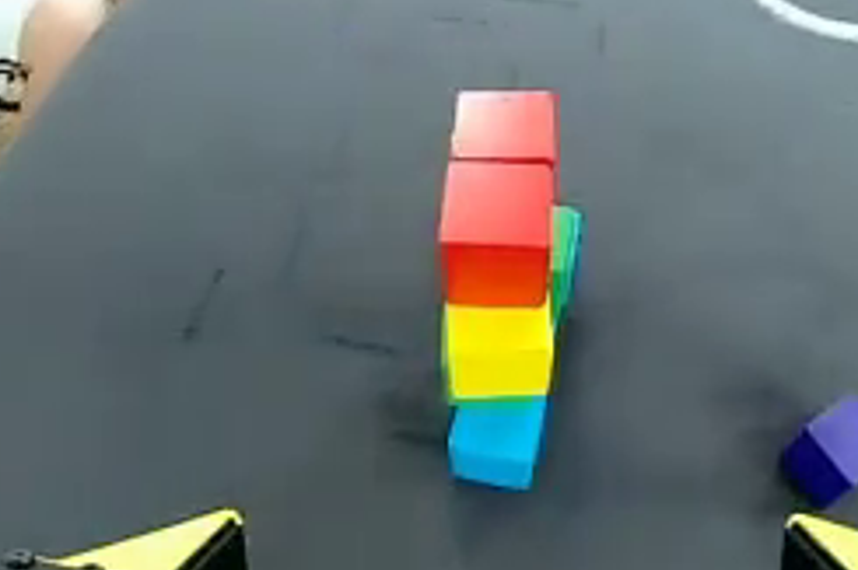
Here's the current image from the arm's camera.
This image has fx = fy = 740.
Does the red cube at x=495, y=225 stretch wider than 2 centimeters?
yes

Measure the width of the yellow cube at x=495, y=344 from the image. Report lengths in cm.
approx. 3.1 centimeters

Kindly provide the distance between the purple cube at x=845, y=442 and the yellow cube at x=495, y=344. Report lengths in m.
approx. 0.147 meters

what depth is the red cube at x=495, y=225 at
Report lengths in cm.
approx. 20.2 centimeters

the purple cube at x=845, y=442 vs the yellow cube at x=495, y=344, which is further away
the purple cube

